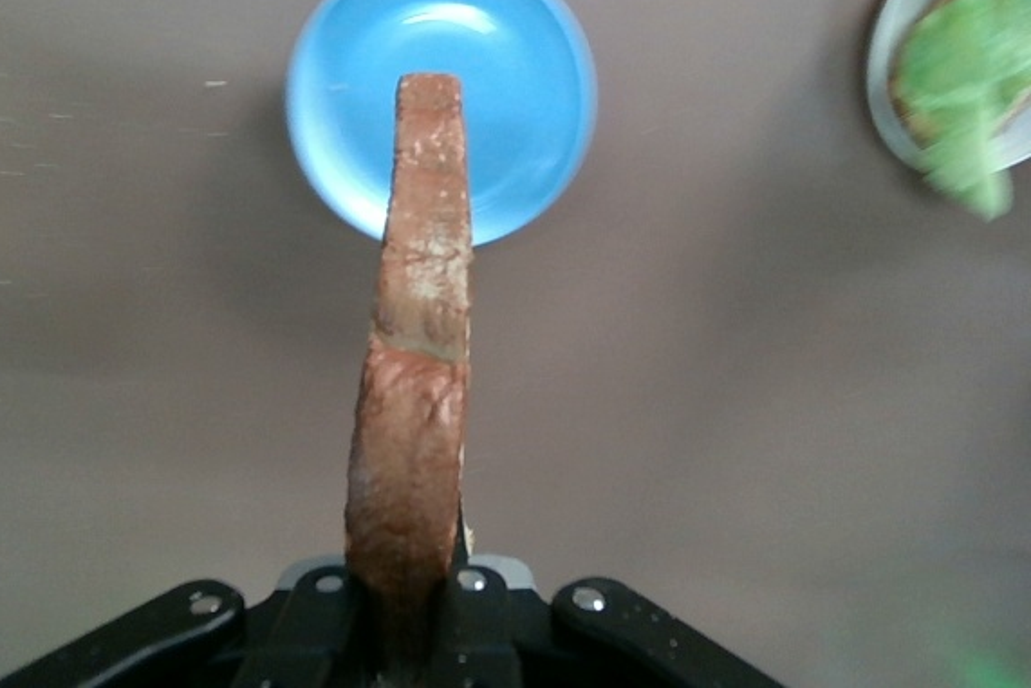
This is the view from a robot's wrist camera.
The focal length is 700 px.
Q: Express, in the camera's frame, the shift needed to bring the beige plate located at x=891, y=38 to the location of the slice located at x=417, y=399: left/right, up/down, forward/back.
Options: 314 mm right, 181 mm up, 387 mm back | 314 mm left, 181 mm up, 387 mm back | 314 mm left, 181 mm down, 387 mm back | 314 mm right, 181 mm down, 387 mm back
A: 314 mm left, 181 mm down, 387 mm back
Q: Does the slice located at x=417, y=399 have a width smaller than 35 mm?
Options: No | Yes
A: Yes
